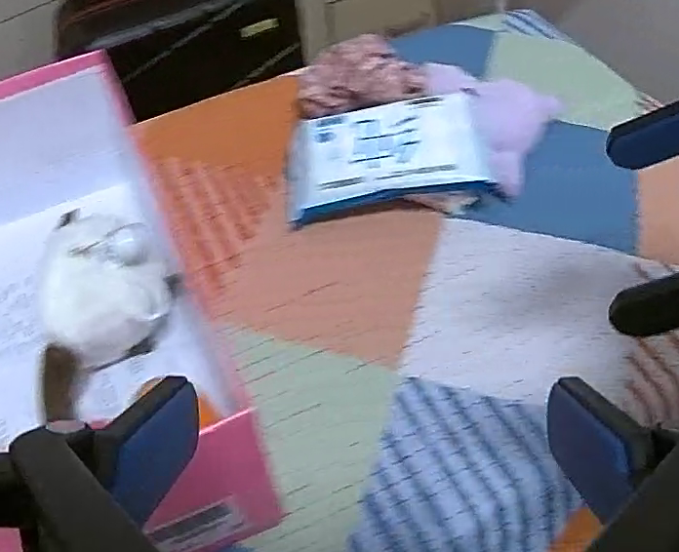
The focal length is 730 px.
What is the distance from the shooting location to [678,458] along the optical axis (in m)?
0.093

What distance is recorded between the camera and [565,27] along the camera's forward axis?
1.230 metres

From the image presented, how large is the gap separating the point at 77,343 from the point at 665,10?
981 mm

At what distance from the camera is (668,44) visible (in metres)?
1.003

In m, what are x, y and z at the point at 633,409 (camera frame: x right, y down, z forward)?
(0.155, 0.073, 0.360)

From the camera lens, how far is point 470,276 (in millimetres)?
430

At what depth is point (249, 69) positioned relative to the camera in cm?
103.2

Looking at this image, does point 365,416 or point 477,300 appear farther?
point 477,300

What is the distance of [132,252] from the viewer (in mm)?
369

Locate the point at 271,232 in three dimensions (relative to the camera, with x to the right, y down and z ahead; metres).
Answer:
(-0.043, -0.028, 0.465)

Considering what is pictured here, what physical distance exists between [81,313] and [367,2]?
3.777 ft

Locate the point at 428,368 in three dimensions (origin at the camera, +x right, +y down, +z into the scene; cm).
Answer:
(4.8, 5.0, 39.1)

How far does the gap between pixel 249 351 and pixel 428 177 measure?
149mm

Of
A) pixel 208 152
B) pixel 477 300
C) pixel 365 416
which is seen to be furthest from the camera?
pixel 208 152

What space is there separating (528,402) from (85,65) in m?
0.330

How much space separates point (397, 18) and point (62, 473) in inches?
56.73

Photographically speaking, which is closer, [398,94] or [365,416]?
[365,416]

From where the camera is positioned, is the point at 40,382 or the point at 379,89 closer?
the point at 40,382

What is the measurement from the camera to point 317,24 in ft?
4.365

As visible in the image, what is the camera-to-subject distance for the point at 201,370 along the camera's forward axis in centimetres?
39.1

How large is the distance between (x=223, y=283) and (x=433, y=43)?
0.302 m

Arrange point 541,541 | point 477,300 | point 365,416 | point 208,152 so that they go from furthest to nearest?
point 208,152 > point 477,300 > point 365,416 > point 541,541

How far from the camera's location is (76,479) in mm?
91
